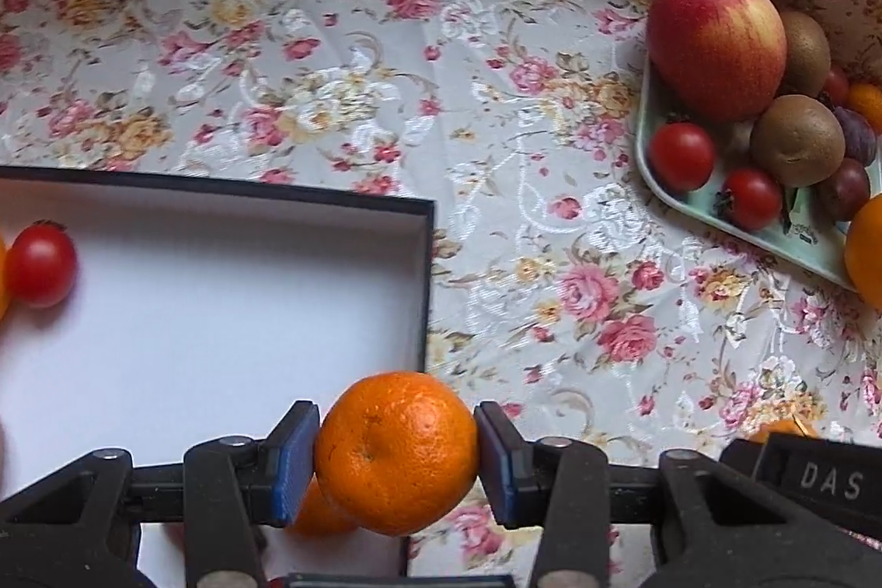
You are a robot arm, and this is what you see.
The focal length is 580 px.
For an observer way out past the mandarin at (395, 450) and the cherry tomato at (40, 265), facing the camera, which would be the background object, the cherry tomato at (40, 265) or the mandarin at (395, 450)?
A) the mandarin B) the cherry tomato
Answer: A
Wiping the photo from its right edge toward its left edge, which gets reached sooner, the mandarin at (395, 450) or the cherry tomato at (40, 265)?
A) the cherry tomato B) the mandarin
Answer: B
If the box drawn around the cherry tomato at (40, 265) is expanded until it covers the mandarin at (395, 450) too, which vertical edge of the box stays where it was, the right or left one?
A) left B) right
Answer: A
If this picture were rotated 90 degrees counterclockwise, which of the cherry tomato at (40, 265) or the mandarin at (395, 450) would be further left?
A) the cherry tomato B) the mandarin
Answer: A
